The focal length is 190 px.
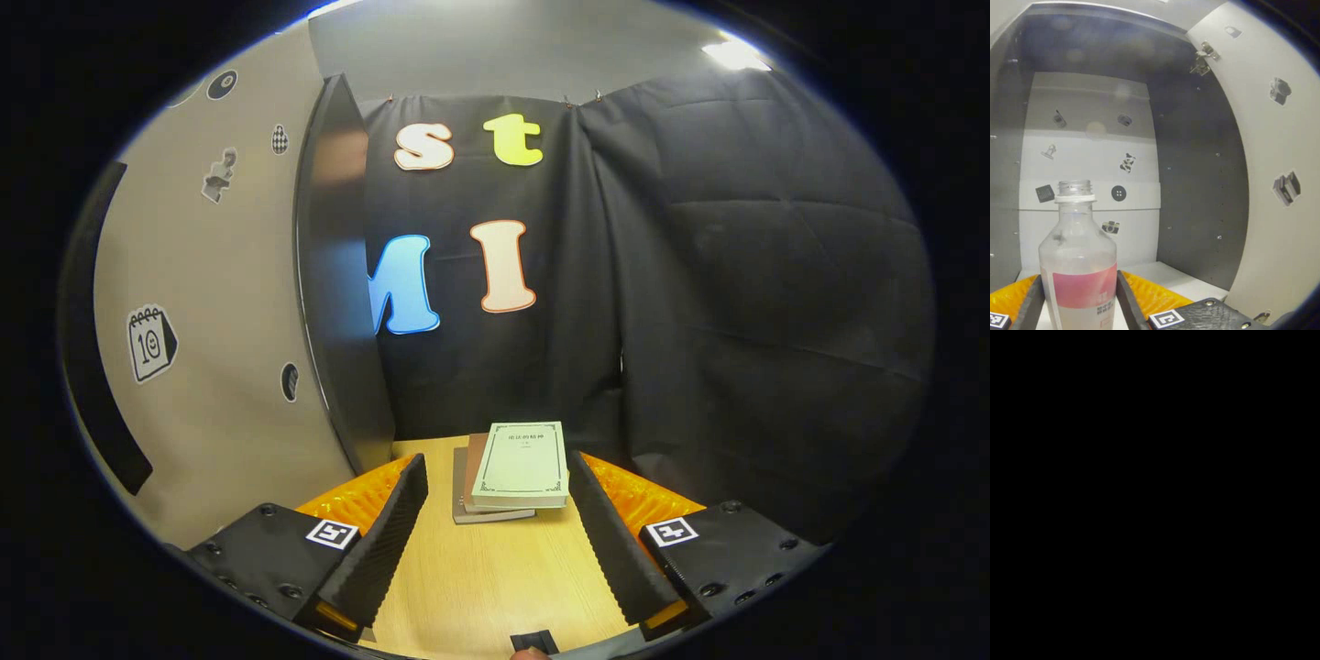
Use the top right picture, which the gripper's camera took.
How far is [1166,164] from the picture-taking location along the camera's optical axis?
49.7 cm

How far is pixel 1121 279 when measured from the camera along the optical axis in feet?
0.364

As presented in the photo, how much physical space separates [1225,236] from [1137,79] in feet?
1.852

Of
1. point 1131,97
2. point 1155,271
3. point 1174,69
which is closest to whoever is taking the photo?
point 1155,271

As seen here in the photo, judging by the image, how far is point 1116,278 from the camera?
10.9 centimetres

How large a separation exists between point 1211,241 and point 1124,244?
0.738 feet

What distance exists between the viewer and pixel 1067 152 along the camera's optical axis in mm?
408

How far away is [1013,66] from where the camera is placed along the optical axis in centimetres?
19.5

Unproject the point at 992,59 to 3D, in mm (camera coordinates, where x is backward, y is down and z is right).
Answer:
(-109, -144, -152)

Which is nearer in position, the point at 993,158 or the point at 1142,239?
the point at 993,158

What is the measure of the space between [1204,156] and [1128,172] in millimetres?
206

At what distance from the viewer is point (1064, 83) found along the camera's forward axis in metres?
0.458

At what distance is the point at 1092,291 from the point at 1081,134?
1.409 feet

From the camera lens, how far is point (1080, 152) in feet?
1.397

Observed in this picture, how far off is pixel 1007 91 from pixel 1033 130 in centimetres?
21.0

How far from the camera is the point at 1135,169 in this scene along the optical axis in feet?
1.604

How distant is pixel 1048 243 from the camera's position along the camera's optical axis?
0.306ft

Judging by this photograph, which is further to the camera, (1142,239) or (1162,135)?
(1162,135)

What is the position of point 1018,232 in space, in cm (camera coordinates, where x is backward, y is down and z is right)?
(-29.4, 17.3, -28.9)

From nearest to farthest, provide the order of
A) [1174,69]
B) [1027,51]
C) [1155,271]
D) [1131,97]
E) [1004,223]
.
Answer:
[1004,223] < [1027,51] < [1155,271] < [1174,69] < [1131,97]

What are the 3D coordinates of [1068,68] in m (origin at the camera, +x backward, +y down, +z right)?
(-0.443, -0.346, -0.221)

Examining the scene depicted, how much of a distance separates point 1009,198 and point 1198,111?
1.416 ft

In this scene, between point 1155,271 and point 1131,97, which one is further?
point 1131,97
